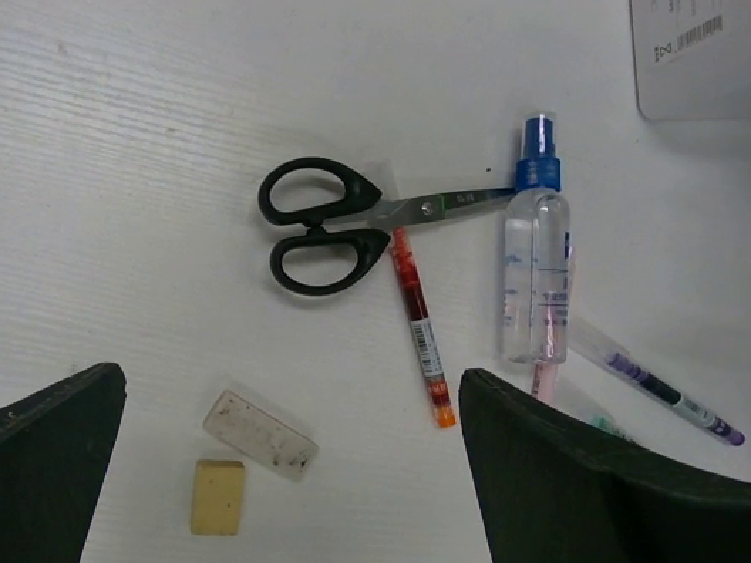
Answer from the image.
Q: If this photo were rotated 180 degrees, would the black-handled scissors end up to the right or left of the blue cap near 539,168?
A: right
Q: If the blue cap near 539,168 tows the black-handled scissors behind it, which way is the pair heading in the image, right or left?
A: right
